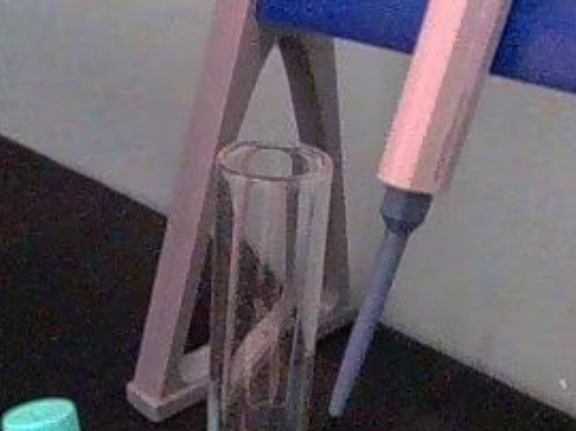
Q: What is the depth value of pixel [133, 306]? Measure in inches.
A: Roughly 21.0 in.
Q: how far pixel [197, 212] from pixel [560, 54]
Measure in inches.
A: Somewhere around 7.0 in.
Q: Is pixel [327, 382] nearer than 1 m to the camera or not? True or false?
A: true
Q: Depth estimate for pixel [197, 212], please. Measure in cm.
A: The depth is 39.9 cm.
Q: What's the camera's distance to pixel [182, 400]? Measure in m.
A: Close to 0.436 m.
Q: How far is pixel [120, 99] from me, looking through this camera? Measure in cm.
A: It's 67.3 cm away.
